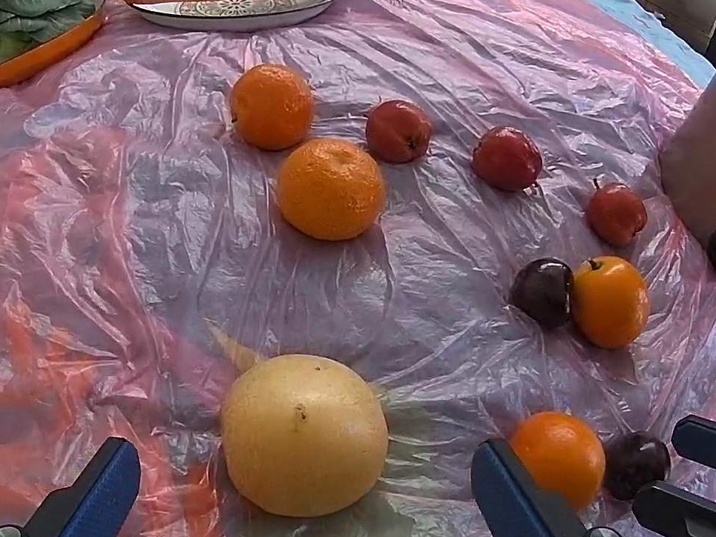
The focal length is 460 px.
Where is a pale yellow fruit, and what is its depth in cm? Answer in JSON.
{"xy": [305, 435], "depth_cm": 11.7}
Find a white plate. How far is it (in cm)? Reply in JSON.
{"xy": [280, 10], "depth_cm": 28.9}
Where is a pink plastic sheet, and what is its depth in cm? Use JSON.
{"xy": [58, 248], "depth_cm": 16.4}
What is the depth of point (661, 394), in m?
0.151
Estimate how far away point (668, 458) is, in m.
0.128
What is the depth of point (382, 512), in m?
0.133
